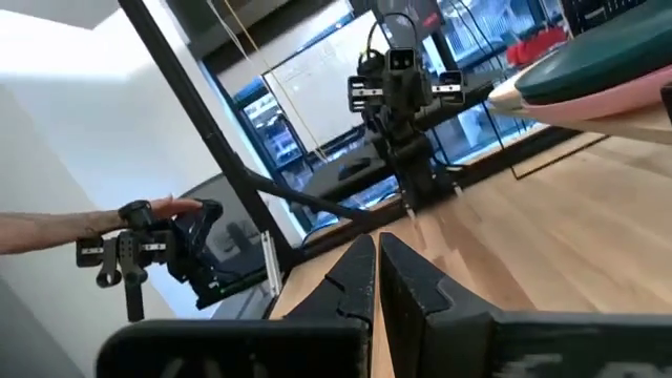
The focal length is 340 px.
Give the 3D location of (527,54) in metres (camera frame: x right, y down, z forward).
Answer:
(1.347, -0.985, 2.462)

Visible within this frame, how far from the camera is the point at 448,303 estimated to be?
0.205ft

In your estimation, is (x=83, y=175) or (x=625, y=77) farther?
(x=83, y=175)

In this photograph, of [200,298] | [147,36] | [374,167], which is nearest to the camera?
[147,36]

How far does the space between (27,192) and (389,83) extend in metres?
3.391

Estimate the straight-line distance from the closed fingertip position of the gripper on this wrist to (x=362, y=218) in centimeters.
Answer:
66.3

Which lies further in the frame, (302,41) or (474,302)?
(302,41)

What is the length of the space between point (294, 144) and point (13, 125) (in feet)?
7.584

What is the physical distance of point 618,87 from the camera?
25.3 centimetres

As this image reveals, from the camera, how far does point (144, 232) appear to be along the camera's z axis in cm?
77.7

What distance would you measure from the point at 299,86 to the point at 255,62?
0.585 meters

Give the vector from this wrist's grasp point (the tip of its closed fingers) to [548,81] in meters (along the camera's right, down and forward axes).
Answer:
(0.165, -0.111, 0.179)

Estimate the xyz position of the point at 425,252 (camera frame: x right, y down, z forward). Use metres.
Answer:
(0.135, 0.103, 0.556)

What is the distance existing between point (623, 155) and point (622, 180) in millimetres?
79

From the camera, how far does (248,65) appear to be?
3.564 meters

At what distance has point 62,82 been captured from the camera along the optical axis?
2.773m

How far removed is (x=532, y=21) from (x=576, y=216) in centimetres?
352.9

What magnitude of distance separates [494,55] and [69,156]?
3946 mm

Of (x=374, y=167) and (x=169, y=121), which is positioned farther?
(x=169, y=121)

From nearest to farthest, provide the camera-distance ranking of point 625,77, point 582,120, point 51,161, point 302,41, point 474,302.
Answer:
point 474,302
point 625,77
point 582,120
point 51,161
point 302,41

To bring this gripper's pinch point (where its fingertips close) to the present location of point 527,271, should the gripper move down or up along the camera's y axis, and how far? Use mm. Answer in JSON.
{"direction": "down", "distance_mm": 77}

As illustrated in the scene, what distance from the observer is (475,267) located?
0.454 metres

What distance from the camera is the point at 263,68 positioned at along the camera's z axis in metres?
3.530

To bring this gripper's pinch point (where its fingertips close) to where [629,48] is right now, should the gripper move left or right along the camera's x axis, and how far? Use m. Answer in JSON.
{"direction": "right", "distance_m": 0.195}

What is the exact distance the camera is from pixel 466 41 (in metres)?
3.394

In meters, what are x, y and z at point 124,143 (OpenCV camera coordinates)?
(-1.906, -0.400, 2.947)

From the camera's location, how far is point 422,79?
48.6 centimetres
